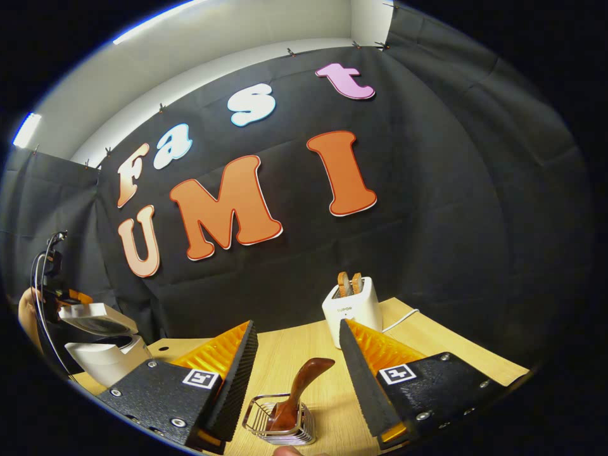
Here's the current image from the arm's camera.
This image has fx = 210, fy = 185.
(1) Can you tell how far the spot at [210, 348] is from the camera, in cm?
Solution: It's roughly 9.0 cm from the lens.
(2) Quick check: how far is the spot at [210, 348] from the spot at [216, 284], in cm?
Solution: Roughly 64.1 cm.
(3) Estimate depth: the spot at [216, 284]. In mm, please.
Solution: That's 656 mm.
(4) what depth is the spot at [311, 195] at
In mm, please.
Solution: It's 625 mm away.
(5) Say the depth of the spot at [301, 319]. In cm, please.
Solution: It's roughly 65.8 cm from the lens.
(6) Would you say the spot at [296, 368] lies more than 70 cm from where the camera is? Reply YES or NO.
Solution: NO
